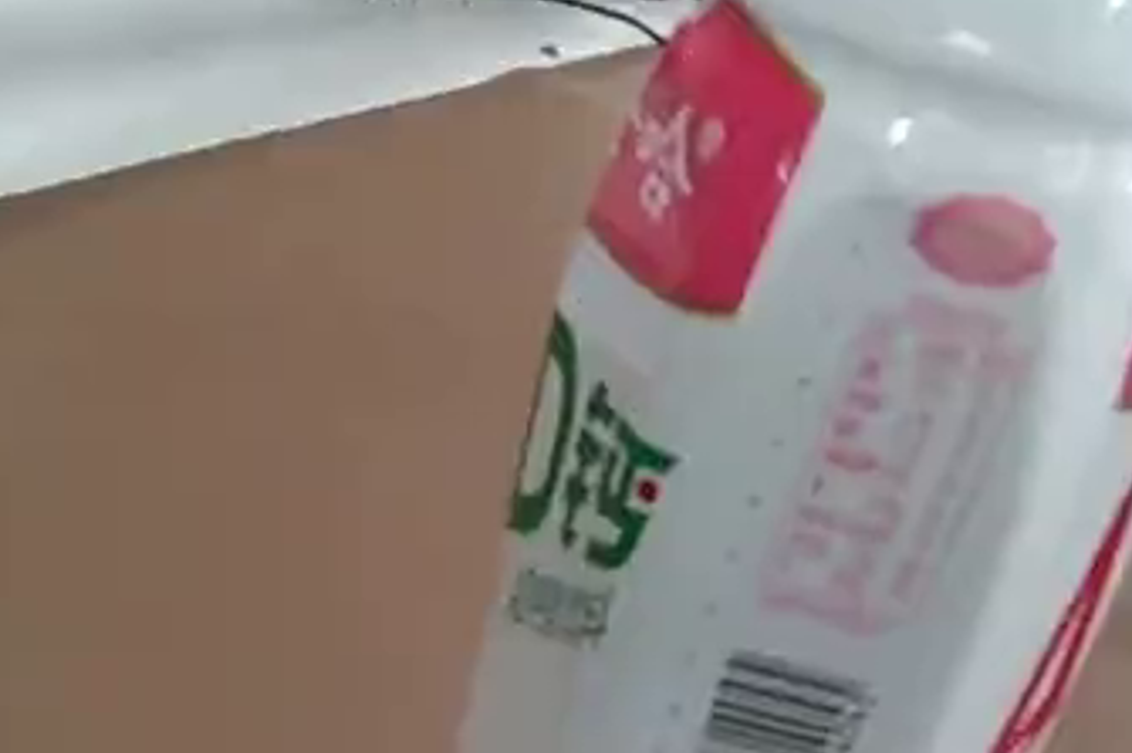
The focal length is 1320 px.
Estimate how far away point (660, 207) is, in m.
0.112
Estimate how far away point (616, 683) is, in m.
0.127
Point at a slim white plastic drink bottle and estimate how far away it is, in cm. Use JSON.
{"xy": [870, 369], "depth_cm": 10.6}
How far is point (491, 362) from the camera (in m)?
0.397
